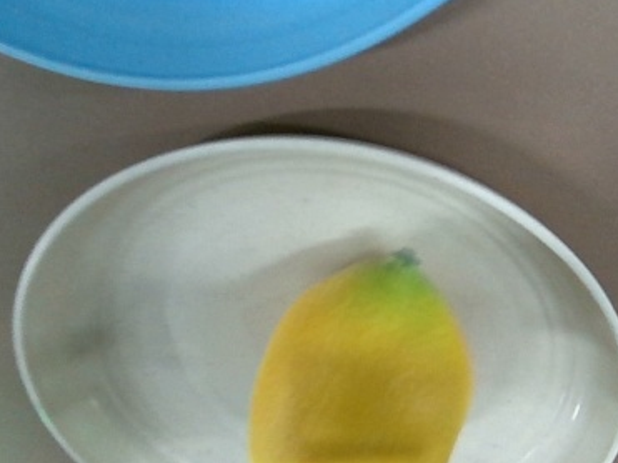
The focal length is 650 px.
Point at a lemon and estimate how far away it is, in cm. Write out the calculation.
Location: (360, 403)
Endpoints: (265, 358), (460, 431)
Apparent span = sqrt((460 - 265)**2 + (431 - 358)**2) = 208 px
Real span ~ 6.0 cm
Depth = focal length * real span / apparent span = 650 * 6.0 / 208 = 18.8 cm
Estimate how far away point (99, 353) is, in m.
0.219
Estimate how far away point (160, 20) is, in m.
0.143
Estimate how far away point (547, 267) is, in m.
0.177
